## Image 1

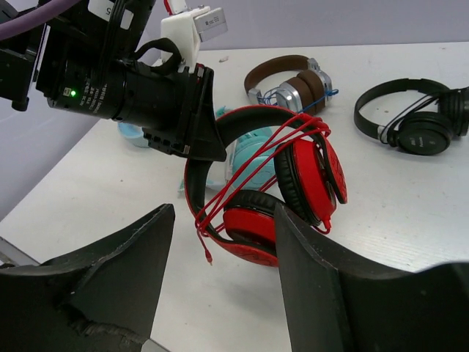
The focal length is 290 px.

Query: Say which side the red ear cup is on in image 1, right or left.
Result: Right
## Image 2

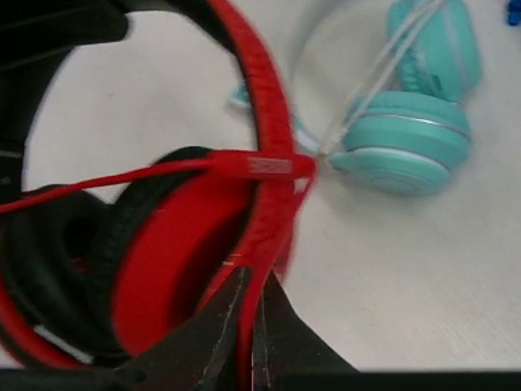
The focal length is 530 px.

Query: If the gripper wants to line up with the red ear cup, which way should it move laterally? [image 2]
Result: Left
